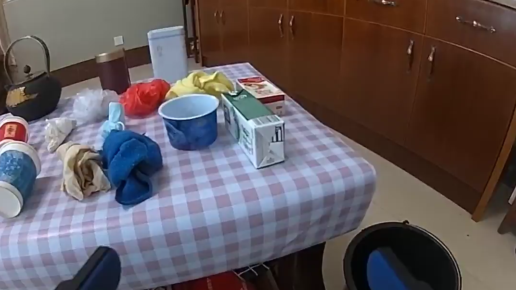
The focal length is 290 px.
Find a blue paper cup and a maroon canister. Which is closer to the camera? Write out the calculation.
Blue paper cup: at (191, 131), depth ≈ 36.6 cm
Maroon canister: at (111, 64), depth ≈ 57.1 cm
Depths: 36.6 < 57.1
Answer: blue paper cup
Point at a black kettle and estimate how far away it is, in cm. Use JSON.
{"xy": [31, 98], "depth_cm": 50.2}
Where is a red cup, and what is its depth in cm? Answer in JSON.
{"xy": [12, 129], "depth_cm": 37.9}
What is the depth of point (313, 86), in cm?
139.6
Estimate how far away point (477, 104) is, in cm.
70.4
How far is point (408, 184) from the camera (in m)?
1.007
